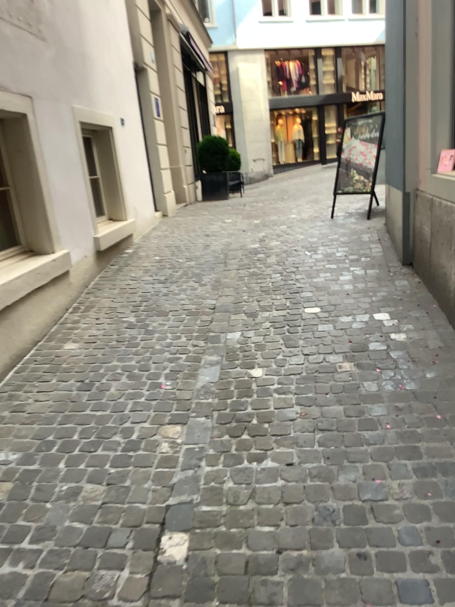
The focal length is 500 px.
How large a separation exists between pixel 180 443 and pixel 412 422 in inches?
41.0

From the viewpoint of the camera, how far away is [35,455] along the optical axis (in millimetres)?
2277

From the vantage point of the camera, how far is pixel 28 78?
146 inches

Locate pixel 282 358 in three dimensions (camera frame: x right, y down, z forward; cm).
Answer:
(33, 36, 293)

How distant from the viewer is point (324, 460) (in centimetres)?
206

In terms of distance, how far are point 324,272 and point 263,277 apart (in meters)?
0.52

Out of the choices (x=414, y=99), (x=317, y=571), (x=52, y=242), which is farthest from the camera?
(x=52, y=242)

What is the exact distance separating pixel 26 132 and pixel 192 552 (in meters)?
3.25

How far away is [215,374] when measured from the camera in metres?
2.83

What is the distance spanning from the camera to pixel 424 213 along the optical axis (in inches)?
142

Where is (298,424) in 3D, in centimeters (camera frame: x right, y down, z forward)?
(33, 59, 232)

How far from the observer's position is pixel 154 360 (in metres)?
3.05

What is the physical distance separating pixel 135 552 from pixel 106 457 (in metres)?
0.56

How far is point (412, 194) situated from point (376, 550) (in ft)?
9.66

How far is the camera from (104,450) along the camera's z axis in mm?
2277

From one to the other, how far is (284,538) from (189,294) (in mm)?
2574

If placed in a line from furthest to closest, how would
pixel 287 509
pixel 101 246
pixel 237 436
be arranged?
pixel 101 246 → pixel 237 436 → pixel 287 509

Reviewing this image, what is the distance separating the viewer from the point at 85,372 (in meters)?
2.97

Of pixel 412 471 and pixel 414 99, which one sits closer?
pixel 412 471

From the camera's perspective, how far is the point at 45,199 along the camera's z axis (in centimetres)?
386

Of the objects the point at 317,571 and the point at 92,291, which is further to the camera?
the point at 92,291

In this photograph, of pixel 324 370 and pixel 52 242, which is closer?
pixel 324 370

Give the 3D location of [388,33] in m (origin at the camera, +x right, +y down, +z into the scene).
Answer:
(1.34, -2.18, 4.14)
